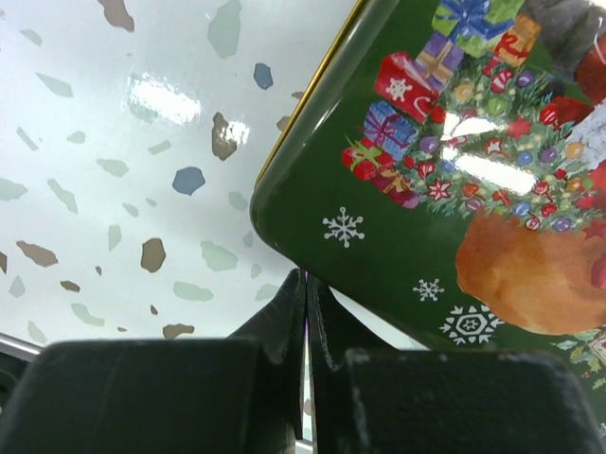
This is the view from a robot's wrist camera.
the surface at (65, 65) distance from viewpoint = 15.0 centimetres.
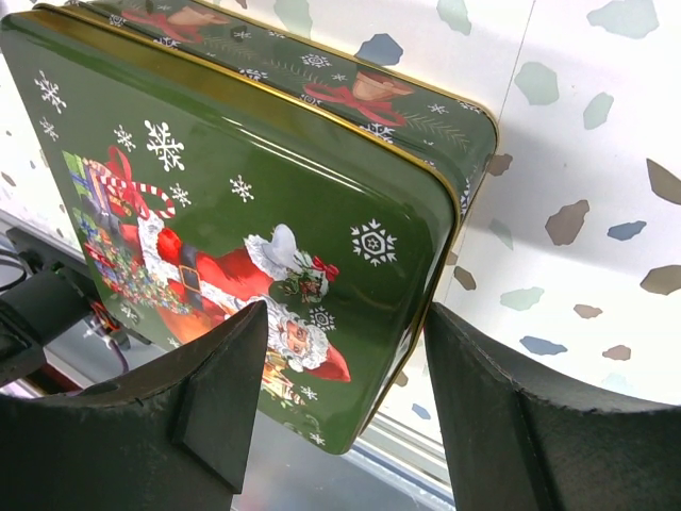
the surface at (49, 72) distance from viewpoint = 14.2 centimetres.
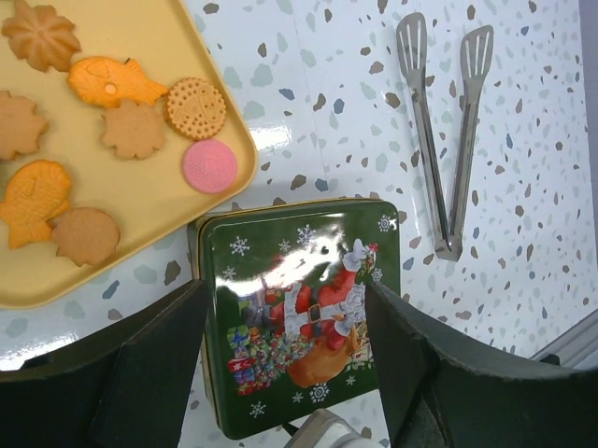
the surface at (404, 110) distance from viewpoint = 40.4 centimetres.
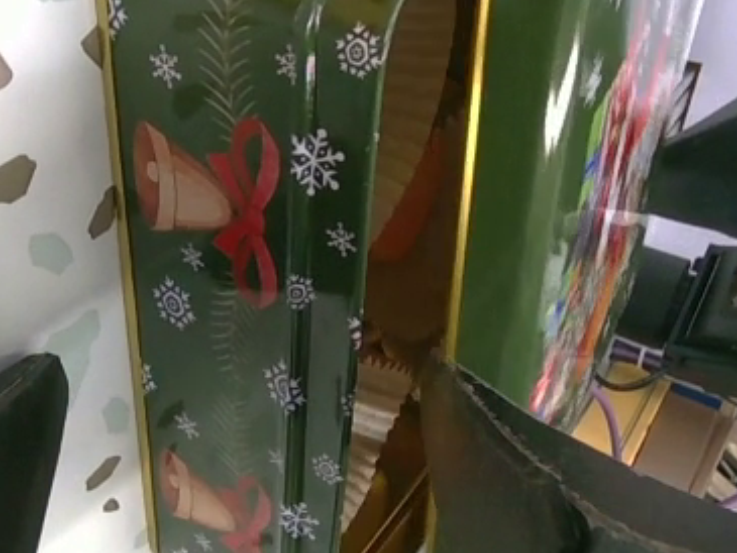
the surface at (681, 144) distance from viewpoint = 31.0 centimetres.
